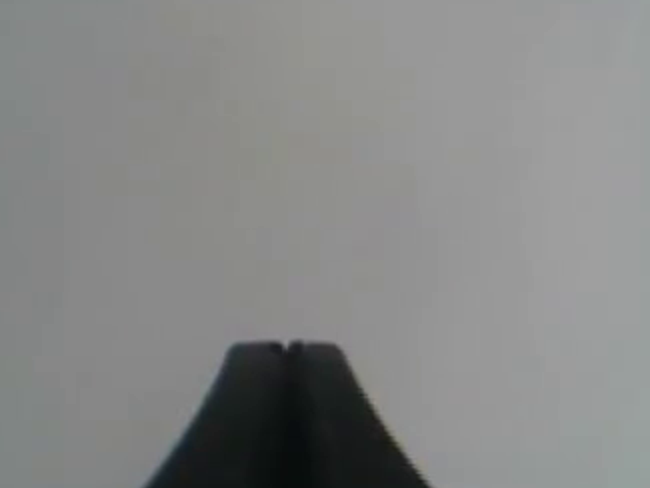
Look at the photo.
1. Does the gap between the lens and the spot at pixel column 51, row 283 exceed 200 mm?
Yes.
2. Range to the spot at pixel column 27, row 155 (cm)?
36.1 cm.
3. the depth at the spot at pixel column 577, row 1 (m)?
0.364 m.
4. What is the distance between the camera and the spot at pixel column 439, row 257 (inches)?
14.5 in.
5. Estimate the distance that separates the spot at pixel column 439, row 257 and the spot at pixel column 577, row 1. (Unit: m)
0.108 m.
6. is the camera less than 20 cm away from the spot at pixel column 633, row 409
No.
